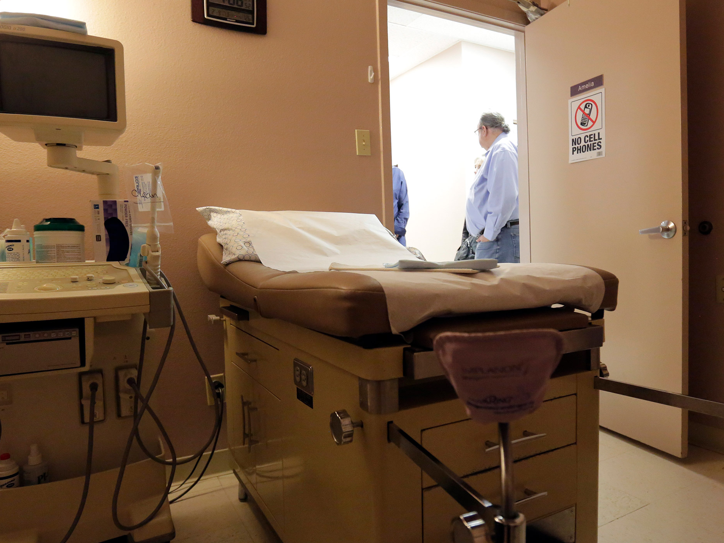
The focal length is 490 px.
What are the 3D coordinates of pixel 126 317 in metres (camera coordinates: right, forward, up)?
(-0.49, 1.03, -0.10)

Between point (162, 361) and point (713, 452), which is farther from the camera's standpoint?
point (713, 452)

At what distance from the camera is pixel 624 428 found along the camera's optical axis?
201 cm

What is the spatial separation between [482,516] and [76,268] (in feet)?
3.28

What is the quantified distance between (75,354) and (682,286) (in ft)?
6.24

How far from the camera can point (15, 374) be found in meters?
0.96

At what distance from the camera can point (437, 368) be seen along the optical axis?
810mm

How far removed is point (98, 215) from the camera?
1267 millimetres

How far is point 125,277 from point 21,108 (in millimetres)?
412

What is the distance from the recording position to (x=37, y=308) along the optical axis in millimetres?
932

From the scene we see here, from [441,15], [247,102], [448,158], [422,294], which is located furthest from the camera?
[448,158]

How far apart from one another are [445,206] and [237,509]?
3.53 m

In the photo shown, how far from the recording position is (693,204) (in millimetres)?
1925

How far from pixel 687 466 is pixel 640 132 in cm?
126

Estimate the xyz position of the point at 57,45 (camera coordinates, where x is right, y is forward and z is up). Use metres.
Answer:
(-0.67, 1.09, 0.50)

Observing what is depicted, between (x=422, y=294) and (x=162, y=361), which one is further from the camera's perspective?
(x=162, y=361)

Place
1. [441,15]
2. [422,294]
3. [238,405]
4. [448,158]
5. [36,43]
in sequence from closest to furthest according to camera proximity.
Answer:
[422,294]
[36,43]
[238,405]
[441,15]
[448,158]

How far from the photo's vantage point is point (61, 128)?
1.10 meters

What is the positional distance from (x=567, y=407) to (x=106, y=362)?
1.08m

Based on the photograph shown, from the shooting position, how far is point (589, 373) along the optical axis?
1.02 metres

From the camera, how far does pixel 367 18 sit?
206cm

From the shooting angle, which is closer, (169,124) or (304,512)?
(304,512)

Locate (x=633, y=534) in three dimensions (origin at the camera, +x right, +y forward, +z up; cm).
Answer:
(75, 135, -73)
